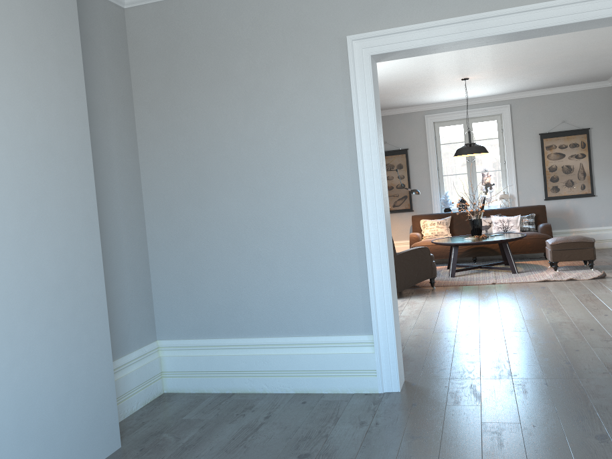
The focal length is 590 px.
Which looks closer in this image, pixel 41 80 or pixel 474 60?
pixel 41 80

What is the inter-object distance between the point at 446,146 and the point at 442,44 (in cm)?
727

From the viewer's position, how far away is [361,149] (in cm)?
362

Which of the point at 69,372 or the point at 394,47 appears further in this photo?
the point at 394,47

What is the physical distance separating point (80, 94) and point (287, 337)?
1925 mm

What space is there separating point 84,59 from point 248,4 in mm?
1078

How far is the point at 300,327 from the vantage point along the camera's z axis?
3845 millimetres

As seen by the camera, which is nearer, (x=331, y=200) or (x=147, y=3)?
(x=331, y=200)

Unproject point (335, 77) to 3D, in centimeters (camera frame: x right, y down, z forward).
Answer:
(18, -94, 367)

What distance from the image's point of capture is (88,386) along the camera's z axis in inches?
117

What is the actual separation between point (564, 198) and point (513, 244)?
1.70 metres

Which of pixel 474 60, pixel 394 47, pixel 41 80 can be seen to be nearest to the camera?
pixel 41 80

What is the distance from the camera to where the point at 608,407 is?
314 centimetres

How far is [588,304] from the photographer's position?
18.6ft

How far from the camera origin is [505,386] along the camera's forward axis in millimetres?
3596

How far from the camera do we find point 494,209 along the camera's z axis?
32.2 ft

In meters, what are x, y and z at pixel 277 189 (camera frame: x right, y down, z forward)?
(-0.18, -0.26, 3.82)

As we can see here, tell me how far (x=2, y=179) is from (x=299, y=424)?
6.43ft

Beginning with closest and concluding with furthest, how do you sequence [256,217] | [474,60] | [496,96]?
[256,217] → [474,60] → [496,96]

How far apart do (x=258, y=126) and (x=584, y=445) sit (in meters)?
2.53

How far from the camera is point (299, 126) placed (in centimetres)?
375

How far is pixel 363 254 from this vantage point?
3.70 meters

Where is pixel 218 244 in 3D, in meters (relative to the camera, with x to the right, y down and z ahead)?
(-0.58, 0.10, 3.96)
